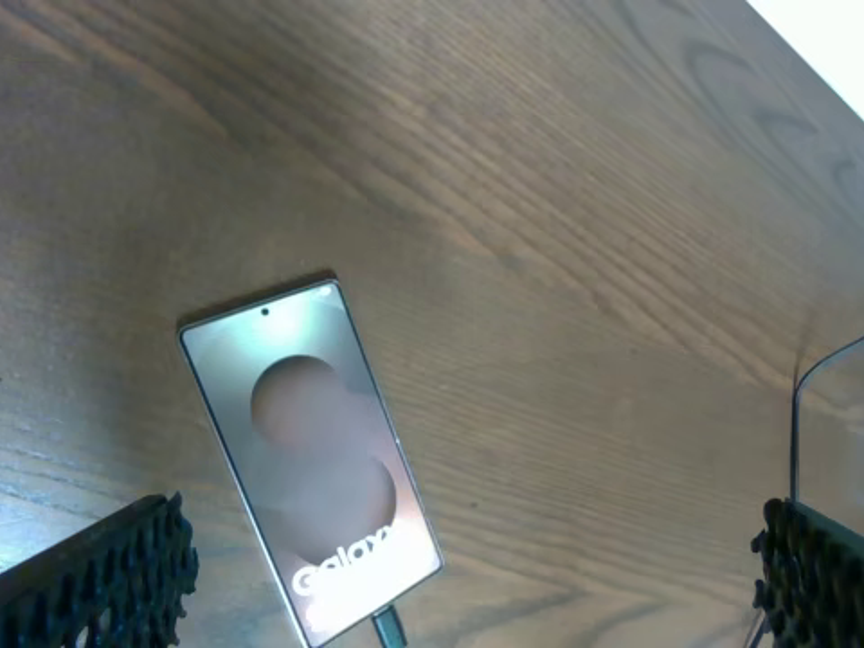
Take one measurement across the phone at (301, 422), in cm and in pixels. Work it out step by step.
Actual size ≈ 16.1 cm
Edges: (254, 302), (376, 608)
Apparent size = √((376 − 254)² + (608 − 302)²) = 329 px
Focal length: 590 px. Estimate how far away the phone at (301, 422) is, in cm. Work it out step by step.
Depth = focal length × actual size / apparent size = 590 × 16.1 / 329 = 28.9 cm
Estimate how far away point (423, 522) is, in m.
0.308
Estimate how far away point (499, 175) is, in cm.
36.7
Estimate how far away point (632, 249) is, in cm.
42.7
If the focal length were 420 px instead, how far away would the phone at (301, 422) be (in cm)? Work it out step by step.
Depth = focal length × actual size / apparent size = 420 × 16.1 / 329 = 20.6 cm
